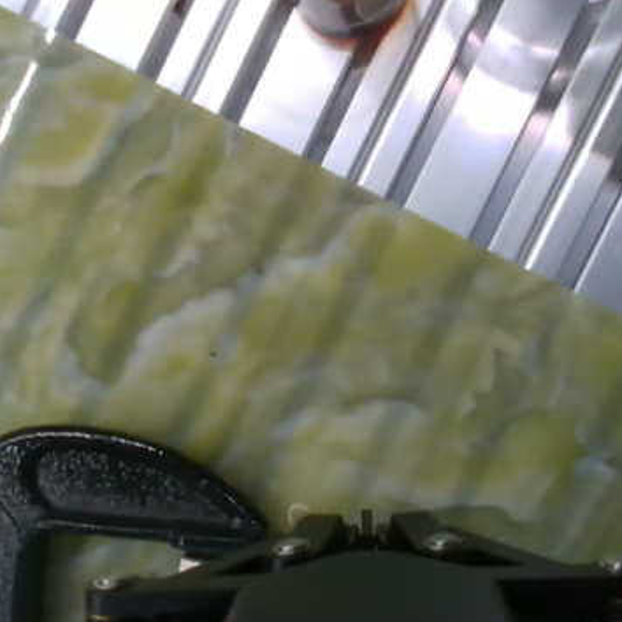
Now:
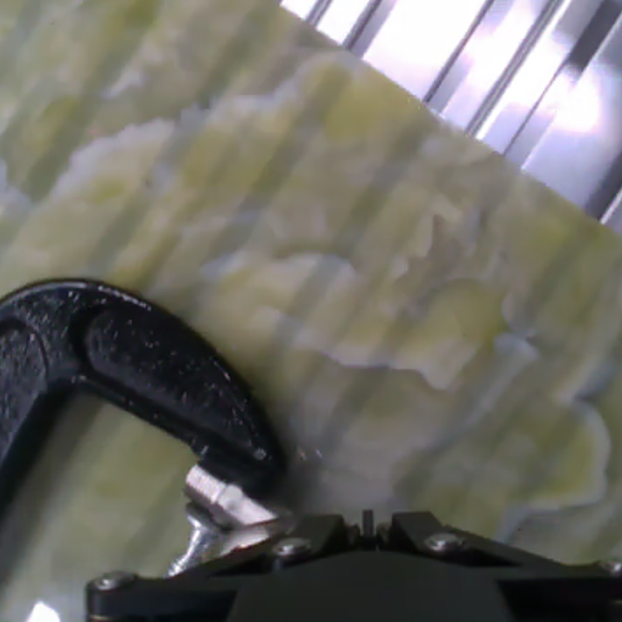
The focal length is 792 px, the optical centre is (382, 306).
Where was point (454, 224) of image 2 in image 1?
[514, 354]
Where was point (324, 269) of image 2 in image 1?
[392, 416]
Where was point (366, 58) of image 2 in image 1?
[407, 207]
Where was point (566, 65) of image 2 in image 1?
[606, 185]
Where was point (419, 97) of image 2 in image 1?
[463, 235]
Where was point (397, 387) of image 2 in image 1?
[481, 524]
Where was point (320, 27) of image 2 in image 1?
[361, 183]
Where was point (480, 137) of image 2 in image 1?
[529, 267]
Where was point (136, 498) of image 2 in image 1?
out of view
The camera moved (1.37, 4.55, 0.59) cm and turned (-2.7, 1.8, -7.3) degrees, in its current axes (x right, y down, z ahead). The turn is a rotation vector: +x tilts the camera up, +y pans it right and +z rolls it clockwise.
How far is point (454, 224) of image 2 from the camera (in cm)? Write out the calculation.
Match in image 1: (514, 354)
Lens distortion: small
With the camera's turn undone = (514, 354) rotated by (2.7, -1.8, 7.3) degrees = (484, 331)
Disparity in y = 331 − 224 = 107 px
Pixels from centre = 331 − 306 = 25 px
Depth = (focal length × move down − pixels from centre × move ahead) / disparity = (792 × 4.55 − 25 × 0.59) / 107 = (3603.6 − 14.75) / 107 = 3588.85 / 107 = 33.5 cm
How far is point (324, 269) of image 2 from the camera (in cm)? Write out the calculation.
Match in image 1: (392, 416)
Lens distortion: small
With the camera's turn undone = (392, 416) rotated by (2.7, -1.8, 7.3) degrees = (356, 377)
Disparity in y = 377 − 269 = 108 px
Pixels from centre = 377 − 306 = 71 px
Depth = (focal length × move down − pixels from centre × move ahead) / disparity = (792 × 4.55 − 71 × 0.59) / 108 = (3603.6 − 41.89) / 108 = 3561.71 / 108 = 33.0 cm
